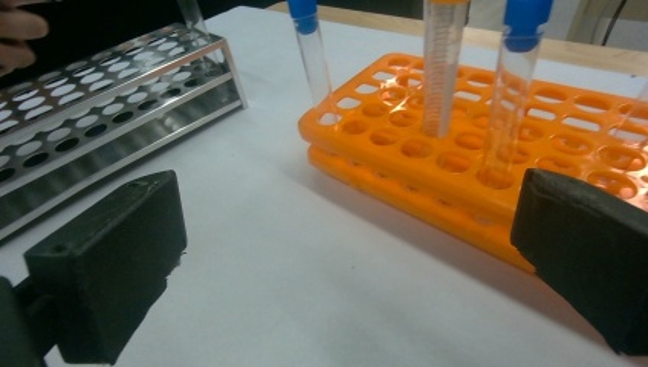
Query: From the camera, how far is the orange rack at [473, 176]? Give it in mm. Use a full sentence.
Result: In this image, the depth of the orange rack at [473, 176] is roughly 171 millimeters.
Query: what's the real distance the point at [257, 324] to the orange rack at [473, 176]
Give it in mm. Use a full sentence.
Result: Taking depth into account, the point at [257, 324] and the orange rack at [473, 176] are 140 millimeters apart.
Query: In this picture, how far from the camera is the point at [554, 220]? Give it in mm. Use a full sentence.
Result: Looking through the camera, the point at [554, 220] is about 72 millimeters away.
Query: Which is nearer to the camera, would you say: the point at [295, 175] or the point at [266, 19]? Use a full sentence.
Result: Between the point at [295, 175] and the point at [266, 19], the one closer to the camera is the point at [295, 175].
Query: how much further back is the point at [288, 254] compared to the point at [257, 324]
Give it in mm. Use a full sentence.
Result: The extra depth of the point at [288, 254] over the point at [257, 324] is 31 millimeters.
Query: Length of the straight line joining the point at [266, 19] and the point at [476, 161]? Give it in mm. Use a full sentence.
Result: Measured in 3D, the distance from the point at [266, 19] to the point at [476, 161] is 487 millimeters.
